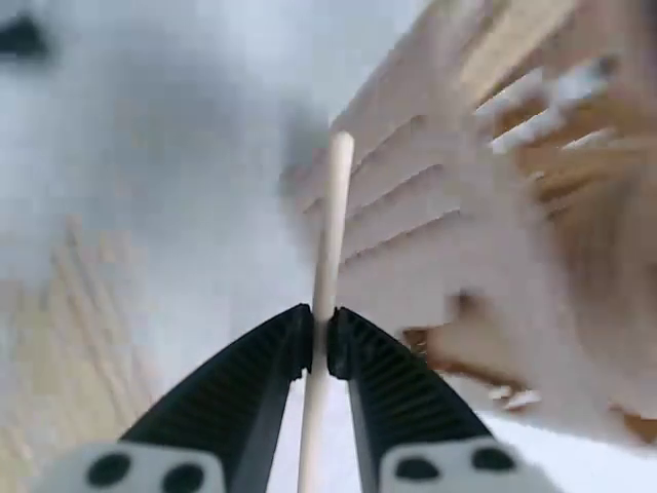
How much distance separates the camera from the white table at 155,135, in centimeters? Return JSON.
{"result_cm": 24.2}
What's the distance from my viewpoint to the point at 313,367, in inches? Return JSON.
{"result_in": 5.4}
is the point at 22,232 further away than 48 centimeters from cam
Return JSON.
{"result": false}
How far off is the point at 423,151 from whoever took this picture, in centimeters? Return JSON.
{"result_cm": 15.3}
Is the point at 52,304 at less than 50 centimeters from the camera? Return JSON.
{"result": true}
